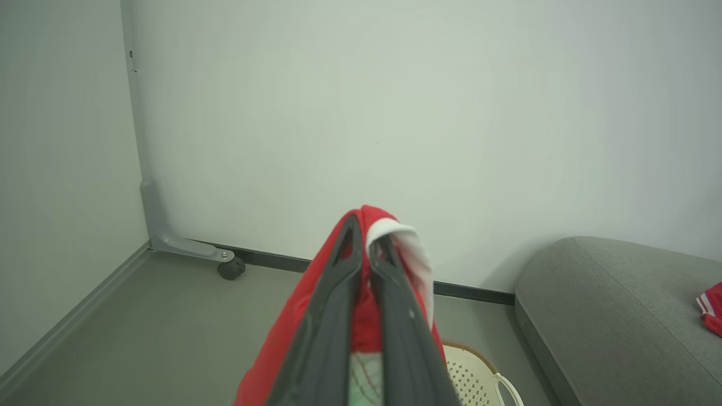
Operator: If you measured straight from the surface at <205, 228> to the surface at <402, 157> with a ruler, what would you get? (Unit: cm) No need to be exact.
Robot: I get 57 centimetres.
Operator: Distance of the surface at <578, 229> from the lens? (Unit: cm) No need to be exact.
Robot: That's 75 centimetres.
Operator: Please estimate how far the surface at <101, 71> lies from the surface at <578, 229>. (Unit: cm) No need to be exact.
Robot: Straight line: 115 centimetres.
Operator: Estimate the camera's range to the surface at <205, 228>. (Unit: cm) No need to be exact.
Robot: It's roughly 75 centimetres from the lens.
